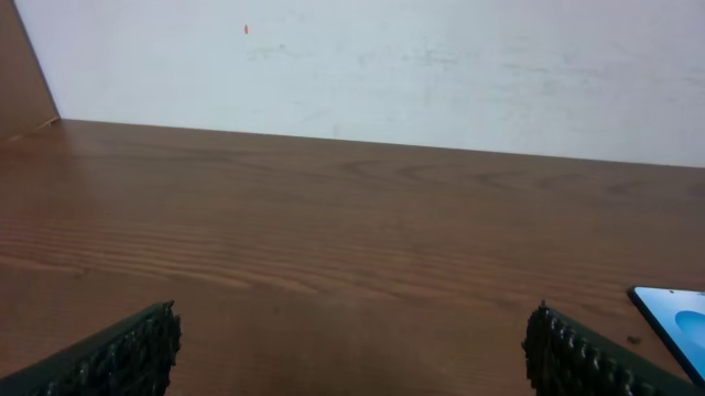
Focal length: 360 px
(1) Find which of the point at 62,233 and the white wall at 384,66 lies farther from the camera.
Solution: The white wall at 384,66
(2) How far back from the lens is the point at 546,86?
Solution: Approximately 55.7 centimetres
(3) What's the camera's distance to the point at 127,167?
Solution: Approximately 49.6 centimetres
(4) Tell me the distance from the viewpoint to the point at 642,189.
Solution: Approximately 51.7 centimetres
(5) Please tell me the depth of the point at 442,141 as seen from the camera.
Solution: Approximately 61.6 centimetres
